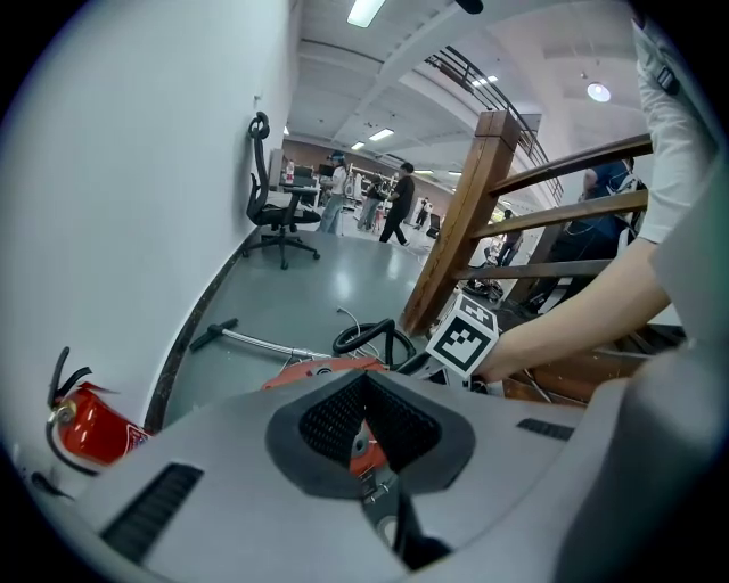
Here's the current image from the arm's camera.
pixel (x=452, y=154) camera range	347.9 centimetres
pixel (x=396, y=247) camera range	290.8 centimetres
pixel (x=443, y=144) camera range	315.6 centimetres
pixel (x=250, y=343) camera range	66.0 centimetres
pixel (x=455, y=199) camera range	72.5 centimetres
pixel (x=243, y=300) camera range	92.9 centimetres
